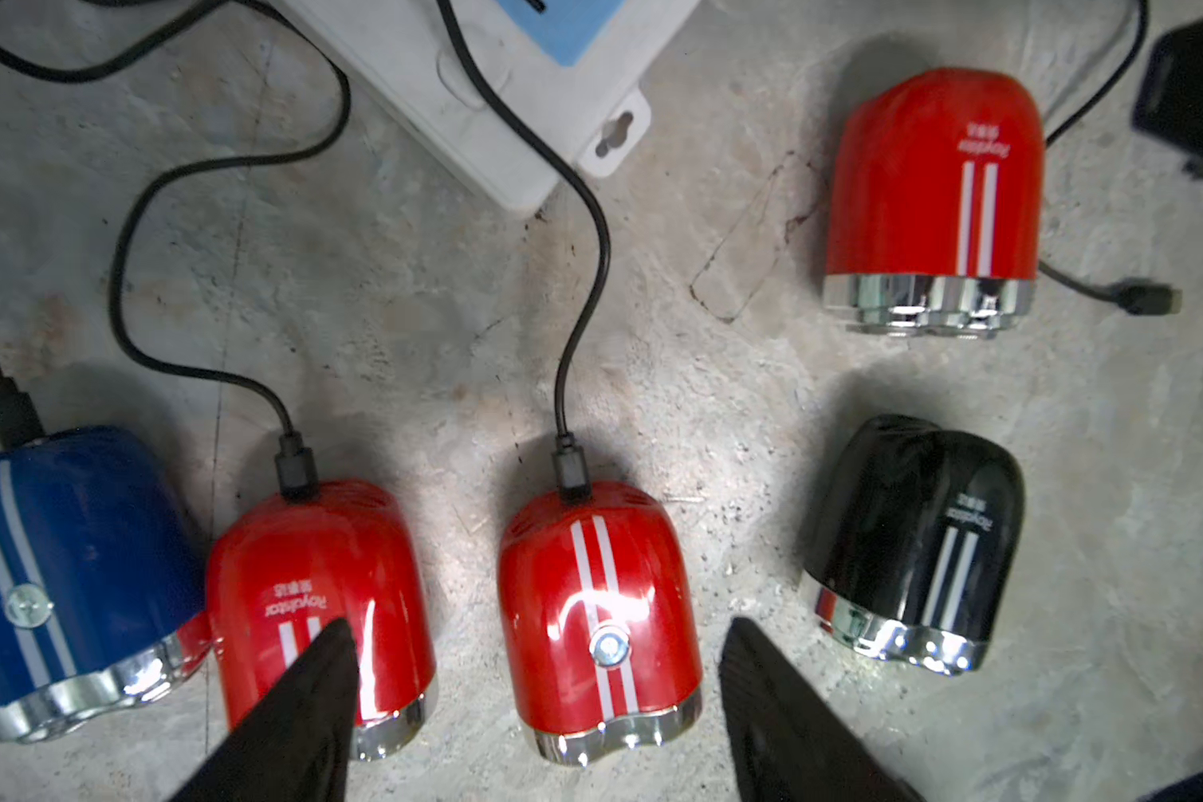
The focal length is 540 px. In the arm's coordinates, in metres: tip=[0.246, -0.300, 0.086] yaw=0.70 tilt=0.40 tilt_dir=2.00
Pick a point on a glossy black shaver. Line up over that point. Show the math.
Glossy black shaver: at (917, 532)
Spot straight below the gripper: (512, 479)
Offset right in the picture ≈ 0.116 m
Offset up in the picture ≈ -0.009 m
Picture right, in the arm's axes = (cos(yaw), sin(yaw)) = (cos(0.70), sin(0.70)) = (0.765, 0.644)
Picture up, in the arm's axes = (-sin(yaw), cos(yaw)) = (-0.644, 0.765)
Move = offset right · picture right + offset up · picture up = 0.116 · (0.765, 0.644) + (-0.009) · (-0.644, 0.765) = (0.095, 0.068) m
Goal = tip + move = (0.246, -0.300) + (0.095, 0.068) = (0.341, -0.232) m
Distance to move = √(0.095² + 0.068²) = 0.117 m
Lined up before the move (within 0.02 m)? 0.117 ≥ 0.02, so no
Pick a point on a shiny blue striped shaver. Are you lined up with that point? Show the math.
Shiny blue striped shaver: at (64, 575)
Spot straight below the gripper: (512, 479)
Offset right in the picture ≈ -0.111 m
Offset up in the picture ≈ -0.006 m
Picture right, in the arm's axes = (cos(yaw), sin(yaw)) = (cos(0.70), sin(0.70)) = (0.765, 0.644)
Picture up, in the arm's axes = (-sin(yaw), cos(yaw)) = (-0.644, 0.765)
Move = offset right · picture right + offset up · picture up = -0.111 · (0.765, 0.644) + (-0.006) · (-0.644, 0.765) = (-0.081, -0.076) m
Goal = tip + move = (0.246, -0.300) + (-0.081, -0.076) = (0.165, -0.376) m
Distance to move = √((-0.081)² + (-0.076)²) = 0.111 m
Lined up (within 0.02 m)? 0.111 ≥ 0.02, so no
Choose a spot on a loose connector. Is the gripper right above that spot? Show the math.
Loose connector: at (1149, 300)
Spot straight below the gripper: (512, 479)
Offset right in the picture ≈ 0.220 m
Offset up in the picture ≈ 0.053 m
Picture right, in the arm's axes = (cos(yaw), sin(yaw)) = (cos(0.70), sin(0.70)) = (0.765, 0.644)
Picture up, in the arm's axes = (-sin(yaw), cos(yaw)) = (-0.644, 0.765)
Move = offset right · picture right + offset up · picture up = 0.220 · (0.765, 0.644) + 0.053 · (-0.644, 0.765) = (0.134, 0.182) m
Goal = tip + move = (0.246, -0.300) + (0.134, 0.182) = (0.380, -0.118) m
Distance to move = √(0.134² + 0.182²) = 0.226 m
Lined up (within 0.02 m)? 0.226 ≥ 0.02, so no
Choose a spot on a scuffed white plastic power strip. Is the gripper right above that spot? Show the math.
Scuffed white plastic power strip: at (413, 43)
Spot straight below the gripper: (512, 479)
Offset right in the picture ≈ -0.024 m
Offset up in the picture ≈ 0.113 m
Picture right, in the arm's axes = (cos(yaw), sin(yaw)) = (cos(0.70), sin(0.70)) = (0.765, 0.644)
Picture up, in the arm's axes = (-sin(yaw), cos(yaw)) = (-0.644, 0.765)
Move = offset right · picture right + offset up · picture up = -0.024 · (0.765, 0.644) + 0.113 · (-0.644, 0.765) = (-0.091, 0.071) m
Goal = tip + move = (0.246, -0.300) + (-0.091, 0.071) = (0.155, -0.229) m
Distance to move = √((-0.091)² + 0.071²) = 0.115 m
Lined up (within 0.02 m)? 0.115 ≥ 0.02, so no
